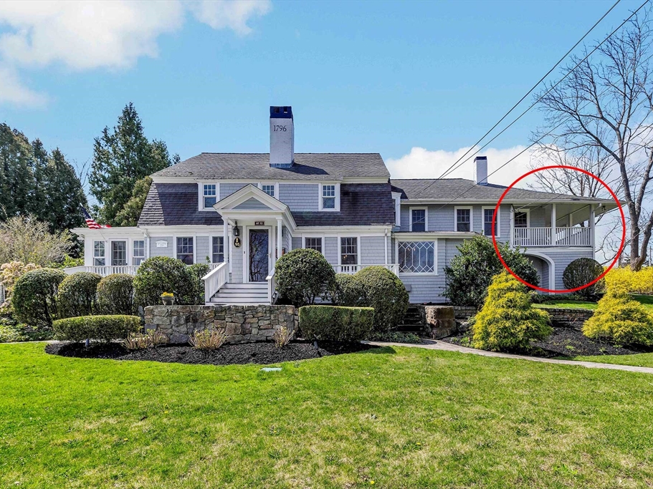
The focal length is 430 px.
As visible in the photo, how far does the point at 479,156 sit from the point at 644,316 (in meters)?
13.2

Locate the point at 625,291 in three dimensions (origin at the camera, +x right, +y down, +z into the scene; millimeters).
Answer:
(7720, 1203, 11023)

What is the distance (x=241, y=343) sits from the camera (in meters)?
10.6

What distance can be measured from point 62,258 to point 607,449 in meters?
30.4

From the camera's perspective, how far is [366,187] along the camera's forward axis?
59.7ft

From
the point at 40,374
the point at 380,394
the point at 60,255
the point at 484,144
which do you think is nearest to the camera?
the point at 380,394

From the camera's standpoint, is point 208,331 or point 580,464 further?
point 208,331

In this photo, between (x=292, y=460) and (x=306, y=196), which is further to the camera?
(x=306, y=196)

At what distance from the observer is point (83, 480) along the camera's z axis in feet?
14.0

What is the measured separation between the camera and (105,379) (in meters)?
7.43

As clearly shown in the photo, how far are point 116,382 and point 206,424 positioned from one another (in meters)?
2.60

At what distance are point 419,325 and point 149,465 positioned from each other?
989cm

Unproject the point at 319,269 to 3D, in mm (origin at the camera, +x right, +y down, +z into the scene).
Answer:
(-196, 697, 11981)

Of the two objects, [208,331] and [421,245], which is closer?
[208,331]

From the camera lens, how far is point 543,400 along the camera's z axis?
6.28 meters

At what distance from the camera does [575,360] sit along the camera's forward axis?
30.4 ft

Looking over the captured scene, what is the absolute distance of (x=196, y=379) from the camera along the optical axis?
7.41 m

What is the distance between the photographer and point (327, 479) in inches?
169

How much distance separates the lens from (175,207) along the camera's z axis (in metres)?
17.4

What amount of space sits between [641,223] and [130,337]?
3061 centimetres

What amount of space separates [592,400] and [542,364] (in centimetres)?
244

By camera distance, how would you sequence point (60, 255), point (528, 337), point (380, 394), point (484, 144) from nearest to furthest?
point (380, 394) → point (528, 337) → point (484, 144) → point (60, 255)

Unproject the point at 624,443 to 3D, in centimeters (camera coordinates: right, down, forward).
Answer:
(339, 226, 485)
